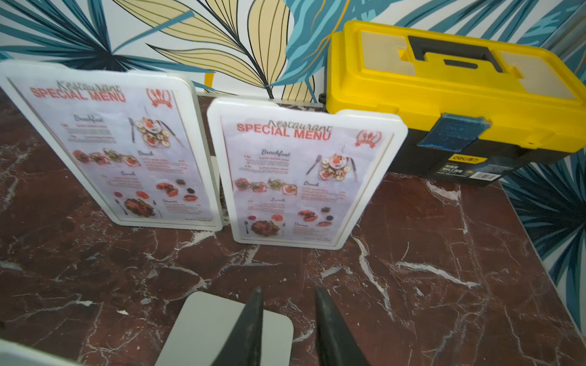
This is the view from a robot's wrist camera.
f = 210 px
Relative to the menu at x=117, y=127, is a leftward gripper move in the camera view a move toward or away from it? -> Toward.
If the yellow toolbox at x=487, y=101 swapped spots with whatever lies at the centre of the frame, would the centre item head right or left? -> Right.
